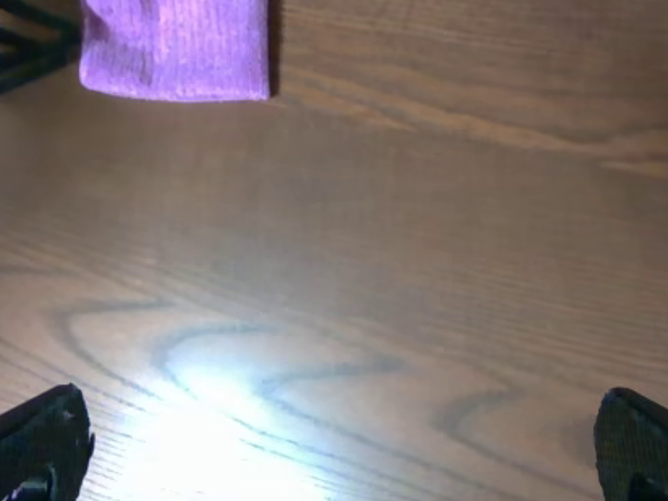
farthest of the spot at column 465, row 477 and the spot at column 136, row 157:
the spot at column 136, row 157
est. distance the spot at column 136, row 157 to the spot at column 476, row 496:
38.5 centimetres
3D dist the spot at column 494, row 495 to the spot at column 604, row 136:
27.7 centimetres
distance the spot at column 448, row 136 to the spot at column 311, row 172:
11.3 centimetres
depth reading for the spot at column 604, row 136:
39.1 centimetres
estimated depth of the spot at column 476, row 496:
38.3 centimetres
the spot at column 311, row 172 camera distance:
42.7 centimetres
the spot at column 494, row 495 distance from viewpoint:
38.1 centimetres
